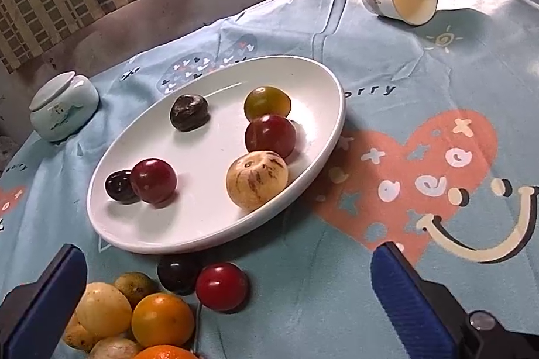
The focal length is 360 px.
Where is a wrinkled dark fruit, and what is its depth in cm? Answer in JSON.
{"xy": [188, 111], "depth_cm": 38.9}
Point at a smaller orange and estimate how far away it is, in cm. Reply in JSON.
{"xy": [162, 320], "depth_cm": 19.3}
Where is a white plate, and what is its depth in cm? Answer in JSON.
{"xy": [201, 217], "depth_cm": 28.2}
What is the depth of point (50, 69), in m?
1.322
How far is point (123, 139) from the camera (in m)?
0.401
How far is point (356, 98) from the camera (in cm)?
31.6
